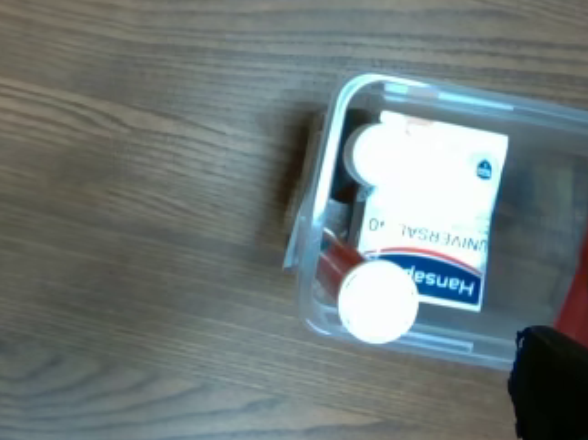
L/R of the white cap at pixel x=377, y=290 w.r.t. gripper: right
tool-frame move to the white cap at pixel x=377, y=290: right: 6.2 cm, then down: 9.2 cm, then forward: 12.1 cm
